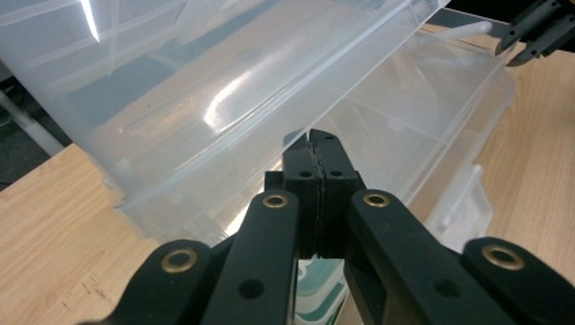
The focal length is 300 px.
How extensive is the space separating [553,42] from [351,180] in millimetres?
230

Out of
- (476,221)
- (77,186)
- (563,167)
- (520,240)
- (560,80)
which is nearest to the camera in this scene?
(476,221)

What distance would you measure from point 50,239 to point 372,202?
0.384 meters

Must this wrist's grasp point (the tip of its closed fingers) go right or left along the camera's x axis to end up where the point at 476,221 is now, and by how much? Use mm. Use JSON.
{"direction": "right", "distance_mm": 145}

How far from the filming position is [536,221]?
0.294m

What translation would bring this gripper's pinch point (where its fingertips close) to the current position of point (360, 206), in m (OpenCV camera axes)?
(0.009, 0.009, -0.036)

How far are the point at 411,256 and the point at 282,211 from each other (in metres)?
0.031

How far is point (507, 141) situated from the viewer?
36.1cm

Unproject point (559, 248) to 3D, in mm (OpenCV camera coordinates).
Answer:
(256, 81, 276)

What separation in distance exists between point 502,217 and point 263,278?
0.335 meters

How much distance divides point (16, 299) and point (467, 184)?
41.8 cm

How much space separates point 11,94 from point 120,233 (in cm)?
180.2

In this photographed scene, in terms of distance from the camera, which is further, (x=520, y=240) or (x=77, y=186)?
(x=77, y=186)

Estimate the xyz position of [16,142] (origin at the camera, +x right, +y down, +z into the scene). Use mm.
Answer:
(-1249, -92, 1347)

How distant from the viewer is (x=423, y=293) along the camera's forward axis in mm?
49

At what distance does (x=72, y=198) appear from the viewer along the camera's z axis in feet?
1.176

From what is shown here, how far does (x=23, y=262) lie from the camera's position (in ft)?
1.012

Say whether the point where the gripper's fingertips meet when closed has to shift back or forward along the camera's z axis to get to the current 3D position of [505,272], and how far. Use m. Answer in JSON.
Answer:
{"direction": "back", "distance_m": 0.057}

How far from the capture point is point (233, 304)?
1.90 inches

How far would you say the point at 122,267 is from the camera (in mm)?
297

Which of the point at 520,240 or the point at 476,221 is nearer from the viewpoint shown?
the point at 476,221

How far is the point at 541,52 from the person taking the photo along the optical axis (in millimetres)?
214

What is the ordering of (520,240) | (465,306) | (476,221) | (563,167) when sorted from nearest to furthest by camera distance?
1. (465,306)
2. (476,221)
3. (520,240)
4. (563,167)

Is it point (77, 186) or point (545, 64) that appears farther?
point (545, 64)

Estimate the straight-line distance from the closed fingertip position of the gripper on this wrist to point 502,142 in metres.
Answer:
0.358

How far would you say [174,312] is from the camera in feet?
0.158

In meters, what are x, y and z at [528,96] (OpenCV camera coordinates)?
(0.337, -0.093, 0.410)
